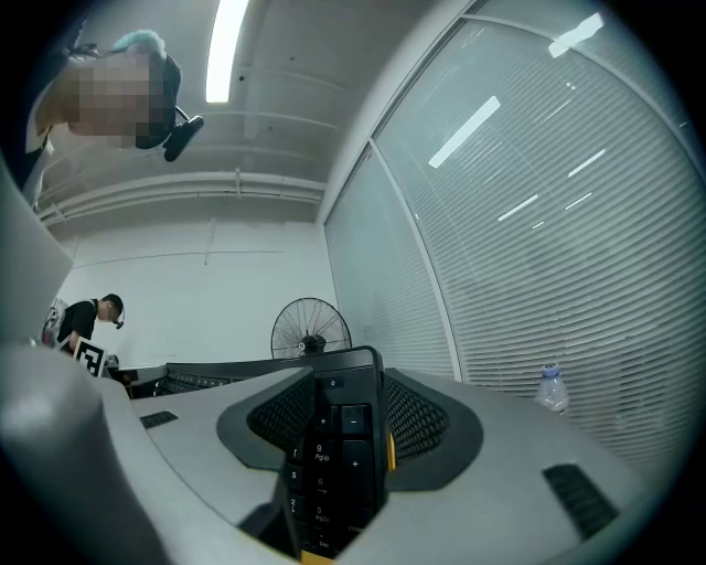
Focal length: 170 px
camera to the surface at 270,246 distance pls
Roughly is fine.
Approx. 171 centimeters.

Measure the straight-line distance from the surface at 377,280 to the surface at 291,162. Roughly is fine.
Approx. 197 centimeters.

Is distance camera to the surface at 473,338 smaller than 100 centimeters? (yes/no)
Yes.

